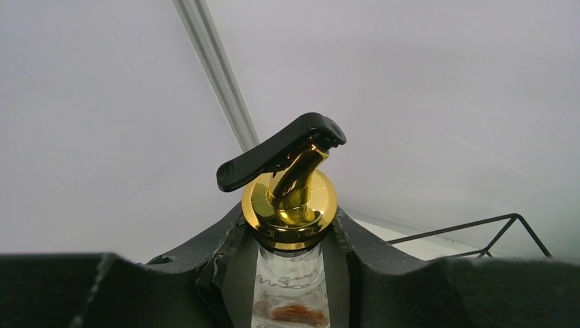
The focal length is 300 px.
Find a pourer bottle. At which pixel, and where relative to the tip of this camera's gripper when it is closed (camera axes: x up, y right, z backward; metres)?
(291, 205), offset (0.005, 0.001, 0.044)

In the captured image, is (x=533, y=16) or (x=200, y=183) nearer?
(x=533, y=16)

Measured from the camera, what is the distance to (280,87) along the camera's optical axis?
478 mm

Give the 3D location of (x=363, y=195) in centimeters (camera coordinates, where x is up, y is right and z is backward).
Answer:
(-6.1, 14.6, -62.1)

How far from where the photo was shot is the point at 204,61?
45.7 cm

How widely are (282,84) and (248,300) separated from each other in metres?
0.406

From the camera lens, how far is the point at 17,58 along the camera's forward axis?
0.273 m

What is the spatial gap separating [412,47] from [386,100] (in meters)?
0.086

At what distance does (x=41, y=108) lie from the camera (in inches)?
11.64

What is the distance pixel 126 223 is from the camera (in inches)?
16.03

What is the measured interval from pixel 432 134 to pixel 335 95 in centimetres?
15.1

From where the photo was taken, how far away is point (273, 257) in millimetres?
116

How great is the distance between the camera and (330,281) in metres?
0.110

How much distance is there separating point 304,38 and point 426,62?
0.156 metres

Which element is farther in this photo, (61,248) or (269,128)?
(269,128)

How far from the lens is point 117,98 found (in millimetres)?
361

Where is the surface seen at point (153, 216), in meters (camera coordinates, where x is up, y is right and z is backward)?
(-0.075, -0.213, -0.448)
